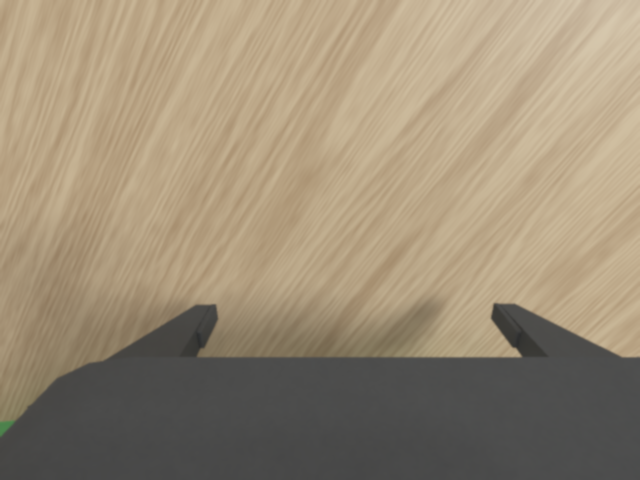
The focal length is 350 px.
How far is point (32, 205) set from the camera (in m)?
0.144

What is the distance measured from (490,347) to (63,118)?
202mm

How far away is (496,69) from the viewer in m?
0.122

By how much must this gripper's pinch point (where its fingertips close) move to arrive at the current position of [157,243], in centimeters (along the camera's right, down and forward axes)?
(-8.1, -2.5, 1.8)

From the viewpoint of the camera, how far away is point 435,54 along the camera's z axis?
0.121m

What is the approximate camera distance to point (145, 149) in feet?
0.442

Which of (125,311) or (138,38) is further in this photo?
(125,311)

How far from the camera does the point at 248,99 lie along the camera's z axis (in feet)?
0.418

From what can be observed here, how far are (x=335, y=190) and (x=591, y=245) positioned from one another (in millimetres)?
108

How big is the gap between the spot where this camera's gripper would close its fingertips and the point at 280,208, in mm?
50

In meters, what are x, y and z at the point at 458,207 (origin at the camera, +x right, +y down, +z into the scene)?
(0.055, -0.013, 0.140)

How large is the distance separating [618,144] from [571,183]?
2.0 cm

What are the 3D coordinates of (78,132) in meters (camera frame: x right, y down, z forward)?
(-0.092, -0.041, 0.133)

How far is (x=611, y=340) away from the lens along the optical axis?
160 millimetres

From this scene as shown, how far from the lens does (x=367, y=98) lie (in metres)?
0.126

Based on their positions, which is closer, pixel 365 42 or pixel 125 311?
pixel 365 42

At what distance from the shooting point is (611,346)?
16.1 cm

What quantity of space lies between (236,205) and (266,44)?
59mm

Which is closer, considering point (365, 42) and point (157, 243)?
point (365, 42)

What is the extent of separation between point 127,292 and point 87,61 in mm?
93

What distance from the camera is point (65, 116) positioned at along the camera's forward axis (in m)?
0.131

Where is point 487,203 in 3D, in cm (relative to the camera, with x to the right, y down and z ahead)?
(6.6, -1.4, 13.9)

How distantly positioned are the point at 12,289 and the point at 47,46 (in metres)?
0.106
